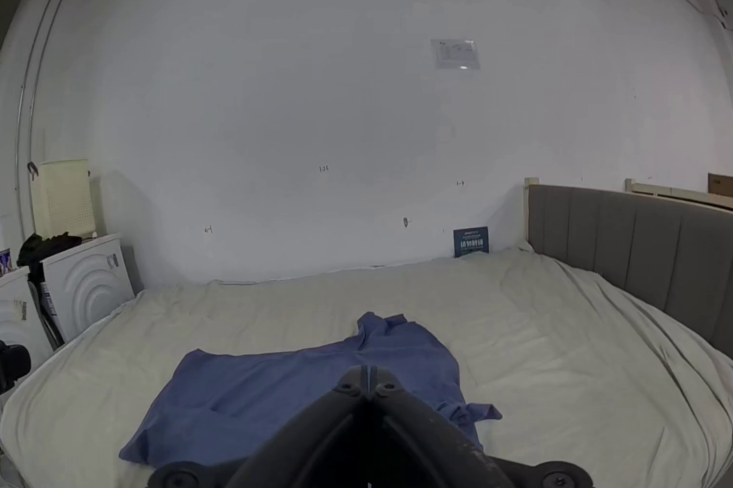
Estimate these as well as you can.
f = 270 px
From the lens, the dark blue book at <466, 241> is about 125.5 centimetres away.
